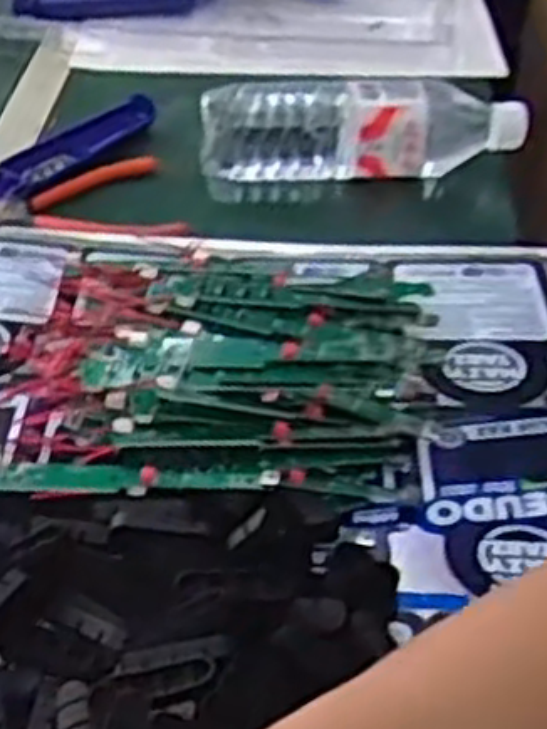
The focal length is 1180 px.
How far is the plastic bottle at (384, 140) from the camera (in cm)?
84.5
